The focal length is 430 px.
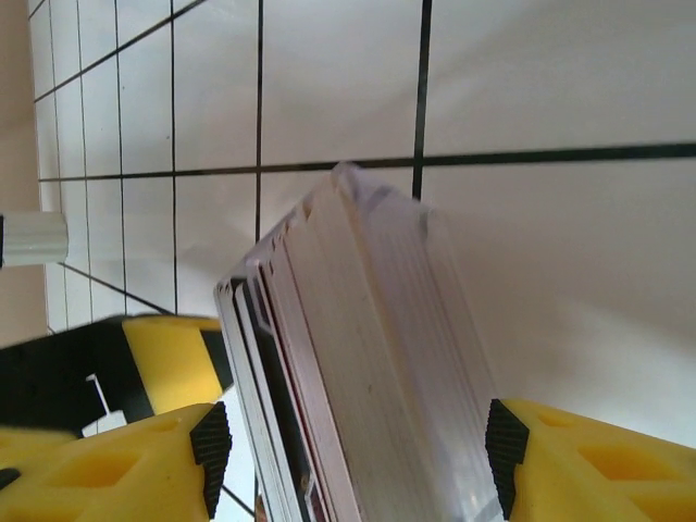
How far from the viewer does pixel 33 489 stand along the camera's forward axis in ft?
0.197

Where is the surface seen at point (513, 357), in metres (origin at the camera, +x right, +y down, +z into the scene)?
(0.053, 0.029, 0.136)

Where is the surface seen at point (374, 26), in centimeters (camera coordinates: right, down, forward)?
(1.0, -9.2, 16.4)

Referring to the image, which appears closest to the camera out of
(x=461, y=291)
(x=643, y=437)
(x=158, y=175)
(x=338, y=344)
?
(x=643, y=437)

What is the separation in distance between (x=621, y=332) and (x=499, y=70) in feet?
0.278

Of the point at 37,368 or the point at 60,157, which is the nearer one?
the point at 37,368

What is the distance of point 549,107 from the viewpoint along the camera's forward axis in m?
0.123

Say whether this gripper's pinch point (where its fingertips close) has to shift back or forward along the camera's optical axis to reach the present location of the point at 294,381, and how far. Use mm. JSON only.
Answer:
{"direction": "forward", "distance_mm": 19}

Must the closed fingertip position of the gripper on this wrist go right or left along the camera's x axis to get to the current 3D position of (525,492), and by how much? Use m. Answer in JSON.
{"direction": "right", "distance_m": 0.029}

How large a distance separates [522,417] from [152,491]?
63mm

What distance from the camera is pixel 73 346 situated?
0.186 meters

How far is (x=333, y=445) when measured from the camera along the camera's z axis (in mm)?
105

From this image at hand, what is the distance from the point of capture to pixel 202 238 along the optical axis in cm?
27.0

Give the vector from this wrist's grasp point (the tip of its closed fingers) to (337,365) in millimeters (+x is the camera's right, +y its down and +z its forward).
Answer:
(-4, -11, 8)

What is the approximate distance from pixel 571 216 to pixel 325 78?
117 millimetres

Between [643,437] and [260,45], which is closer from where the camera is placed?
[643,437]

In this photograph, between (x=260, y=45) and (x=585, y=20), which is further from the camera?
(x=260, y=45)

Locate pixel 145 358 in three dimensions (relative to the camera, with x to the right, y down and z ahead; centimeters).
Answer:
(-9.0, 4.1, 18.9)

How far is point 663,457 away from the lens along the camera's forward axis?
64 millimetres

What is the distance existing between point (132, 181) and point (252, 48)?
18.2 centimetres

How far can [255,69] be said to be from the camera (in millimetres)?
219

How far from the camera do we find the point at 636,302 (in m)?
0.112

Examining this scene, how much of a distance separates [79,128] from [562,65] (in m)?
0.461

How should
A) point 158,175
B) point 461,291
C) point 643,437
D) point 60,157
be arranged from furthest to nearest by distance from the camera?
1. point 60,157
2. point 158,175
3. point 461,291
4. point 643,437

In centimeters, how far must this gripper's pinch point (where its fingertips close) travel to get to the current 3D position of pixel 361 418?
0.5

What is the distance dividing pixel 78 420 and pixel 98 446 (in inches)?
5.35

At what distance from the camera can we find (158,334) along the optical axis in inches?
7.34
